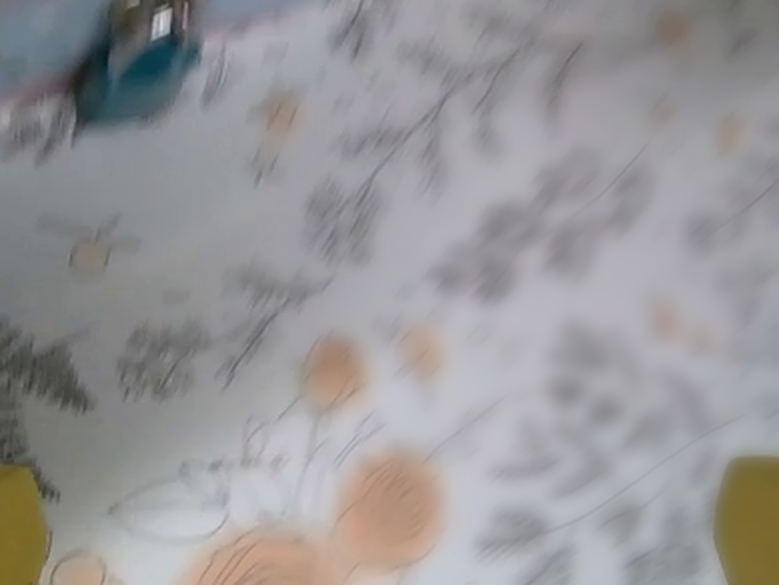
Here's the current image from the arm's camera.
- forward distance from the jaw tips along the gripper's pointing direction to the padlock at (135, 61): 89 millimetres
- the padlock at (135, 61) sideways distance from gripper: Left by 50 millimetres
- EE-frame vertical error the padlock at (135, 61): Up by 30 millimetres
